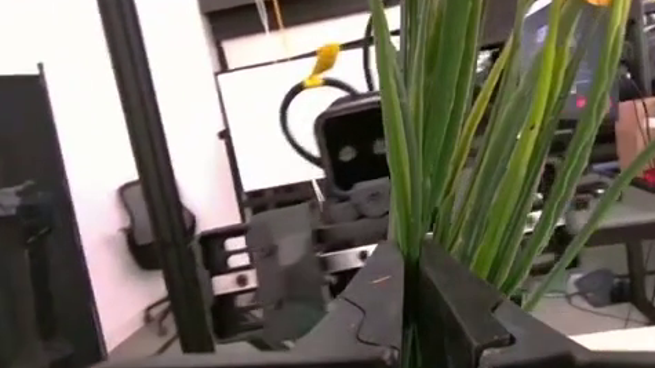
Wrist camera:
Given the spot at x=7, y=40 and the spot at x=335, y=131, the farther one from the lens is the spot at x=7, y=40.
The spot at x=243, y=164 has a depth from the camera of 3.43 meters.
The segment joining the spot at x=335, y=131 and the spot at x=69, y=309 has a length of 2.77 meters.
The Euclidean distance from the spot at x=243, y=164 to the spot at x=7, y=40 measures 1.52 meters.
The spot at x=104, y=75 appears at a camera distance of 3.27 meters.
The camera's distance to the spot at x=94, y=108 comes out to 3.21 meters.
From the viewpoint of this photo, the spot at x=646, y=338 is 0.65 meters away.
